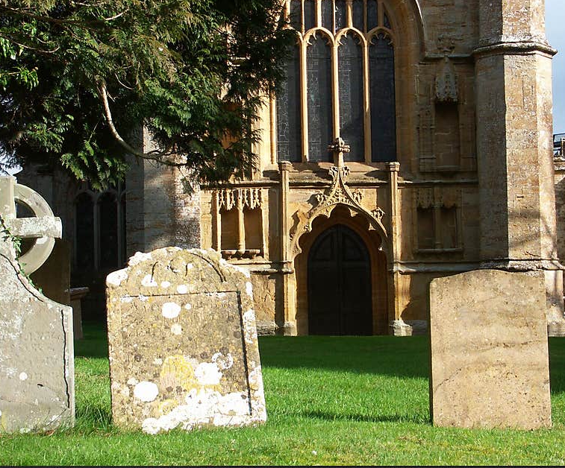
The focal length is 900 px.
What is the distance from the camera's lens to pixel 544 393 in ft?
23.3

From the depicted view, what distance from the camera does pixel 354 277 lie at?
21.3 meters

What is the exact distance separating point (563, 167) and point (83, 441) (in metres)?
25.1

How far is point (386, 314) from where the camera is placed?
2084 centimetres

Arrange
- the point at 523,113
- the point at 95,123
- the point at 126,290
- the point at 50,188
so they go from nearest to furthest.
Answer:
1. the point at 126,290
2. the point at 95,123
3. the point at 523,113
4. the point at 50,188

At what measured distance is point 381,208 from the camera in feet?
67.8

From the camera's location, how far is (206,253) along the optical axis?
276 inches

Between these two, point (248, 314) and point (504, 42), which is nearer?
point (248, 314)

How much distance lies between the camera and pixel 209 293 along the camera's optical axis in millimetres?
7018

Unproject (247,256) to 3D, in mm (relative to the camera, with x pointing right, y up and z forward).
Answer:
(-790, -513, 20229)

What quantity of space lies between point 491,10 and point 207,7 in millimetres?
8972

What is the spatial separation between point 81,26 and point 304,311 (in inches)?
445

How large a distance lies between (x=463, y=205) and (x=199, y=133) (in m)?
8.71

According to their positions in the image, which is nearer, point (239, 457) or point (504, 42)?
point (239, 457)

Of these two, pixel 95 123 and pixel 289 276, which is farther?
pixel 289 276

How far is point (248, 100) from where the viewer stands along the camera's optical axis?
49.4 ft

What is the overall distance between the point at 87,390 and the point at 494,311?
4.25 meters

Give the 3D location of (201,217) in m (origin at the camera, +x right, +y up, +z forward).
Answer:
(-1.82, 0.38, 20.13)

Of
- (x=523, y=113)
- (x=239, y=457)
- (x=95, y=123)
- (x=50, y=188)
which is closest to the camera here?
(x=239, y=457)

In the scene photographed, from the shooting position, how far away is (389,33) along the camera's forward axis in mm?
21363

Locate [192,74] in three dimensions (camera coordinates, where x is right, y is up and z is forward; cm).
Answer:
(-134, 240, 1349)

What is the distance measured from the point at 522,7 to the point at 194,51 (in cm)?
929

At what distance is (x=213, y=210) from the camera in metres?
20.3
